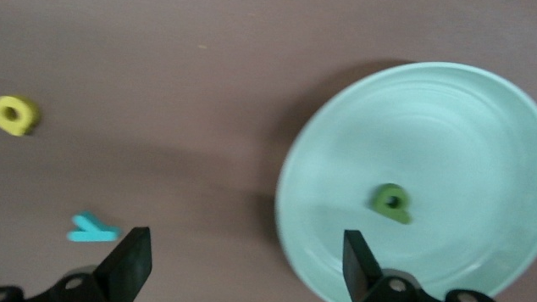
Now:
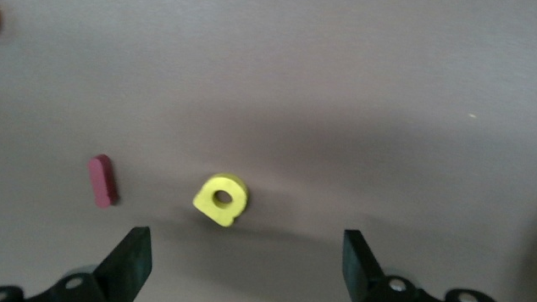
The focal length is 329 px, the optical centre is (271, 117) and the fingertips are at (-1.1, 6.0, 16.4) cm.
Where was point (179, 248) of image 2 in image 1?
out of view
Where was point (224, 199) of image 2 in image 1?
[14, 114]
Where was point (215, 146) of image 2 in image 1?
[6, 72]
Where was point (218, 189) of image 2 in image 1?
[6, 106]
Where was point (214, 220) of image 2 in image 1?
[6, 130]
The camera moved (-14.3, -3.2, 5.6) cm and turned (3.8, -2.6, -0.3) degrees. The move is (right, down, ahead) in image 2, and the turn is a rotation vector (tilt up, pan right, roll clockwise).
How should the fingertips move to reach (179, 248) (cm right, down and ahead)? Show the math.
Match in image 1: out of view, so can't triangulate
Estimated depth ≈ 19.0 cm
Right of the camera = (x - centre x) * depth / focal length = (179 - 271) * 19.0 / 329 = -5.3 cm
Down from the camera = (y - centre y) * depth / focal length = (248 - 117) * 19.0 / 329 = 7.6 cm
From the fingertips = (right, down, depth) - fingertips = (-5.3, 7.6, 19.0) - (-1.1, 6.0, 16.4) = (-4.2, 1.6, 2.6) cm
If I closed now, would that point be between the fingertips? no
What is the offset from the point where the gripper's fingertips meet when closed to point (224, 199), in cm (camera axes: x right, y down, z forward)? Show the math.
Match in image 1: (14, 114)
Lens distortion: small
Without the rotation = (14, 114) rotated by (-3.8, 2.6, 0.3) degrees = (37, 134)
Parallax in x = 37 - 224 = -187 px
Pixels from centre = 37 - 271 = -234 px
Depth = (focal length * move right - pixels from centre * move ahead) / parallax = (329 * (-14.3) - (-234) * 5.6) / (-187) = (-4704.7 - (-1310.4)) / (-187) = -3394.3 / (-187) = 18.2 cm
Right of the camera = (x - centre x) * depth / focal length = (224 - 271) * 18.2 / 329 = -2.6 cm
Down from the camera = (y - centre y) * depth / focal length = (199 - 117) * 18.2 / 329 = 4.5 cm
From the fingertips = (right, down, depth) - fingertips = (-2.6, 4.5, 18.2) - (-1.1, 6.0, 16.4) = (-1.5, -1.5, 1.8) cm
If I closed now, would that point be between the fingertips? no
